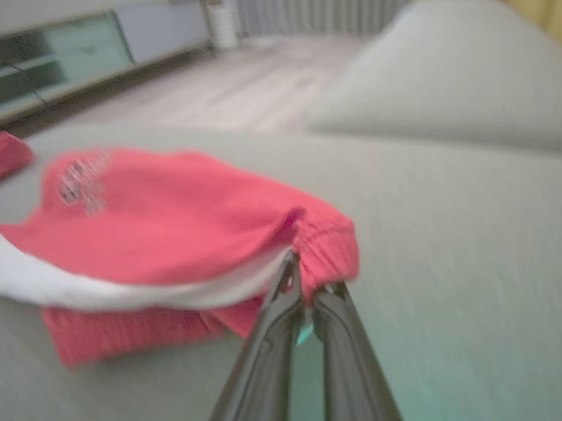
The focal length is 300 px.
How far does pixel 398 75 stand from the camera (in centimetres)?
56.6

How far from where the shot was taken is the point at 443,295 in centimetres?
15.4

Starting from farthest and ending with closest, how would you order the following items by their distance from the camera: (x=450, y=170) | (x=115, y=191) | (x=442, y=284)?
(x=450, y=170)
(x=115, y=191)
(x=442, y=284)

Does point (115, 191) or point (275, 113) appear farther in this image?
point (275, 113)

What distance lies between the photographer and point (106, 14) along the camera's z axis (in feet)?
6.522

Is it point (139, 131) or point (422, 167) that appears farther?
point (139, 131)

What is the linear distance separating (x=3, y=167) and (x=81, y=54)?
1.988m

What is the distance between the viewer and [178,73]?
8.441 feet

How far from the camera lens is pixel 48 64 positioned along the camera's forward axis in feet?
5.984

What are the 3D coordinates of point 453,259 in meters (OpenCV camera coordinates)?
(0.107, 0.030, 0.172)

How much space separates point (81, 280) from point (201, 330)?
62mm

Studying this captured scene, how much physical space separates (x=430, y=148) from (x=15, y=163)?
0.485m

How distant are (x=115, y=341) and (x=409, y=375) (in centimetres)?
14.3

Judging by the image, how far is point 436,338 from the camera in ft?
0.447

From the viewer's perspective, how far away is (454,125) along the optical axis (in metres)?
0.440

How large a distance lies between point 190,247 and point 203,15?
318.3 centimetres

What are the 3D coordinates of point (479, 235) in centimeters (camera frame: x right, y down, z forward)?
(13.2, 1.7, 18.5)

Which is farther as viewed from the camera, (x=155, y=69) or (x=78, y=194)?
(x=155, y=69)

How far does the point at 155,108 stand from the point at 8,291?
1.899m

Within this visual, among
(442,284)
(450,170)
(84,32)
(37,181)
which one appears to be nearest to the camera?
(442,284)

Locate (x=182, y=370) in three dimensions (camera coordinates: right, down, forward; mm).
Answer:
(-50, 81, 147)

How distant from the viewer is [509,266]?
0.162 m

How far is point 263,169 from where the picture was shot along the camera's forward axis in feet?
0.960
